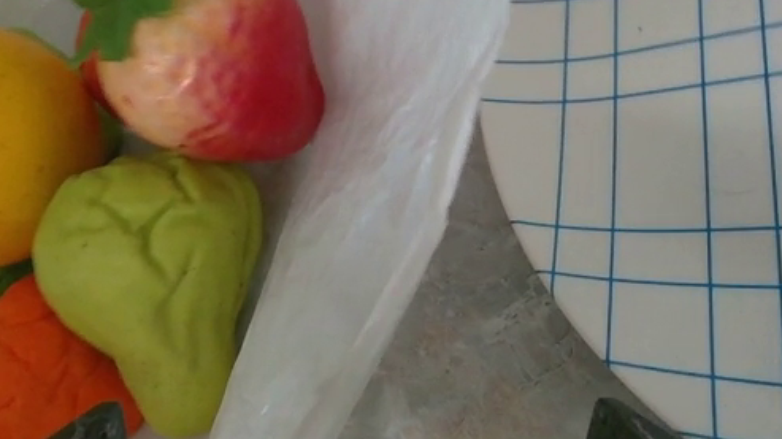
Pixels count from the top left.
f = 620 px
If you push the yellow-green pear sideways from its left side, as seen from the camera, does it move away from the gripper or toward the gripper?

Toward the gripper.

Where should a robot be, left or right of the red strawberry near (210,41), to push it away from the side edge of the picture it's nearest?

Left.

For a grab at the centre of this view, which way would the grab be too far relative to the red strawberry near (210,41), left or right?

Right.

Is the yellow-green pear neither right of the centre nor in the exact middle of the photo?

Yes.

